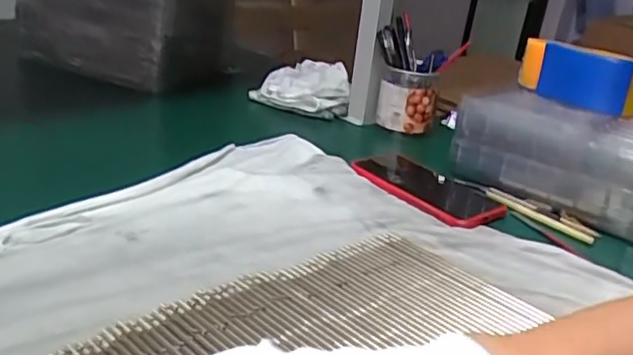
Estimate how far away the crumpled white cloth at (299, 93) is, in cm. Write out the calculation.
Opposite edges: (248, 92), (349, 98)
True span ≈ 15.2 cm
Span in pixels = √((349 - 248)² + (98 - 92)²) = 101 px
Focal length ≈ 610 px
Depth = focal length · true span / span in pixels = 610 · 15.2 / 101 = 91.8 cm
